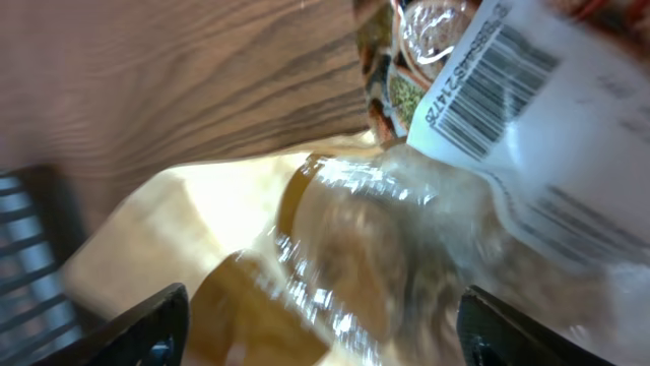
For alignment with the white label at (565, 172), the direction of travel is right.
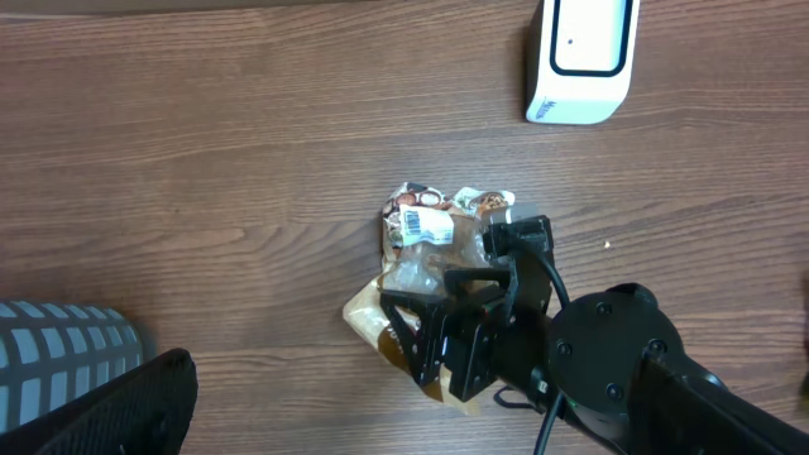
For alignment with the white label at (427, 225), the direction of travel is right.
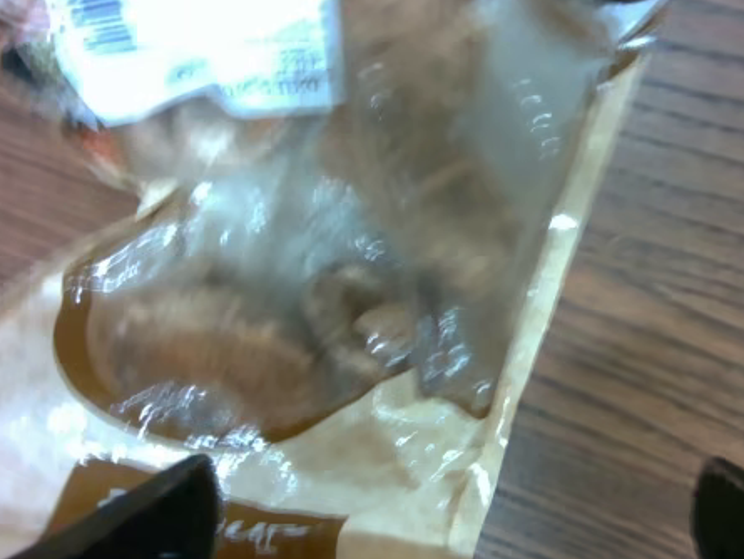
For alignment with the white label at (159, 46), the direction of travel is left.
